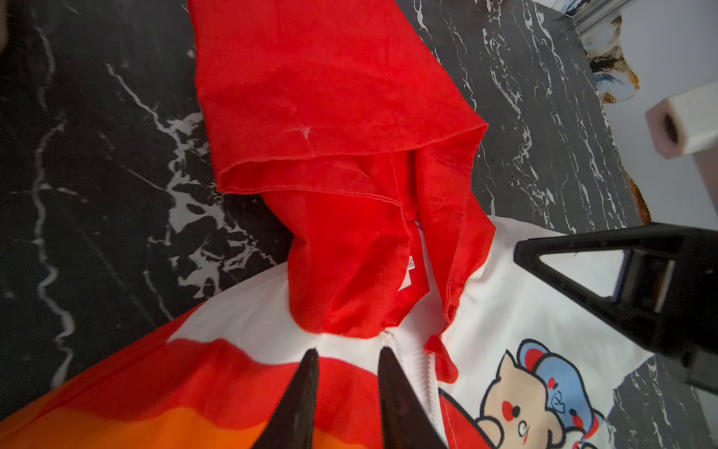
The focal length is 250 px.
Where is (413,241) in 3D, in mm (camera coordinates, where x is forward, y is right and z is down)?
(189, 46, 16)

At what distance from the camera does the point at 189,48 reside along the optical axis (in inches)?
6.26

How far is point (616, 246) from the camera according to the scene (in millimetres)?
144

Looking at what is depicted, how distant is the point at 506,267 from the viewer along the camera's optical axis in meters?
0.21

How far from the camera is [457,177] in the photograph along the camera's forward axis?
19.5 cm

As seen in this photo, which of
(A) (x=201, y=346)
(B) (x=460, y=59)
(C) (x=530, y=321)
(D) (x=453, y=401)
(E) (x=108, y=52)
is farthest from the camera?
(B) (x=460, y=59)

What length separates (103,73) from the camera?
0.14 meters

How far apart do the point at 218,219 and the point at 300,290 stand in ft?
0.21

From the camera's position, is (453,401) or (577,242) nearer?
(577,242)

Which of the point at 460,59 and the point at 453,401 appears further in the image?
the point at 460,59

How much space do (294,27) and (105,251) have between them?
0.501 feet

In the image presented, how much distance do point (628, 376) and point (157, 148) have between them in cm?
52.0

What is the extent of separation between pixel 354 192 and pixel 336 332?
0.252 feet

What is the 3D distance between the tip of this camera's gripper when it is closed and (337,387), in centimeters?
6.0

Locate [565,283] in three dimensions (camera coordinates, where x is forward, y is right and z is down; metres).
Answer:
(0.157, 0.134, 0.038)

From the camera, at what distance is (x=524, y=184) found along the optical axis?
28.5cm

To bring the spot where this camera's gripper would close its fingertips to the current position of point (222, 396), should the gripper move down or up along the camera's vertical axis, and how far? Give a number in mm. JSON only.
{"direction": "down", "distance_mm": 26}

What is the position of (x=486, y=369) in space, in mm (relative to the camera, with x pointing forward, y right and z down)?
(192, 103, 108)

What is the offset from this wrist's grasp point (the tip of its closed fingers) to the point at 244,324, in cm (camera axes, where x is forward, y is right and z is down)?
(3.4, -5.6, 0.0)

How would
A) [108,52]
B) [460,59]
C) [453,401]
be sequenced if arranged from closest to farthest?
[108,52] → [453,401] → [460,59]

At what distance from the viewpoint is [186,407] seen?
0.11 meters

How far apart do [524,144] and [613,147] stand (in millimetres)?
246

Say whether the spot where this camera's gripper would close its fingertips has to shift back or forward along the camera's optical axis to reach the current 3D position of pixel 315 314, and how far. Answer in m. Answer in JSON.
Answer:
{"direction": "forward", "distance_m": 0.042}

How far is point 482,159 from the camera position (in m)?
0.26

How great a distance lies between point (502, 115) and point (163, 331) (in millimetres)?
355

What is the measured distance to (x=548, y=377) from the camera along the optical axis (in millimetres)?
212

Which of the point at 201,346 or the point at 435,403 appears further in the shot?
the point at 435,403
